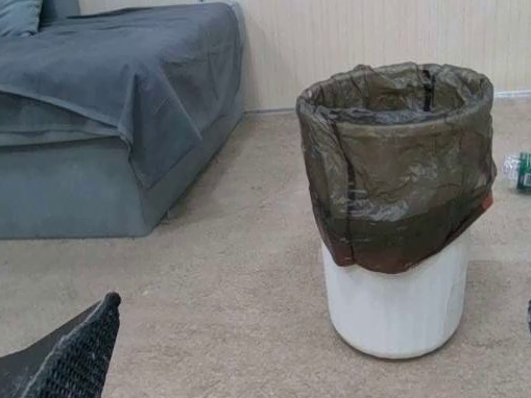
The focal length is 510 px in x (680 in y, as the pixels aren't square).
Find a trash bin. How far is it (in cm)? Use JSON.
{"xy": [399, 163], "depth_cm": 59.1}
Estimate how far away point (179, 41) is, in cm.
113.3
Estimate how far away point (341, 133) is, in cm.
60.8
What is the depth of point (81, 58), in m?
0.981
